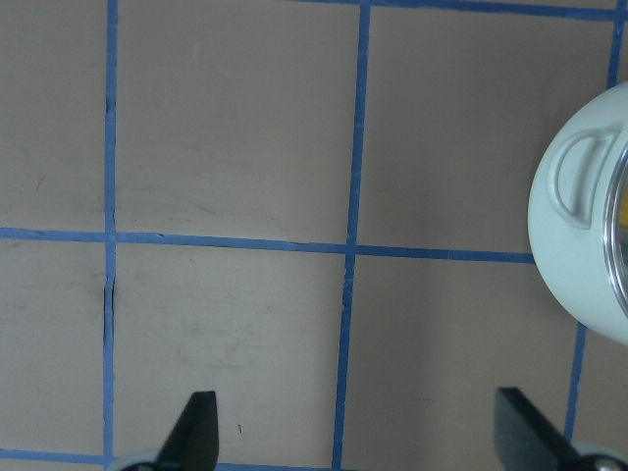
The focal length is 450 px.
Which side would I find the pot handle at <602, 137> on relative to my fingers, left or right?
right
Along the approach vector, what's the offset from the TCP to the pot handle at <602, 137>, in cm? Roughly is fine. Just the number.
19
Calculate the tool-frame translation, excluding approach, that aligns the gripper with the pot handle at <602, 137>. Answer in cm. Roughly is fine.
20 right, 11 up
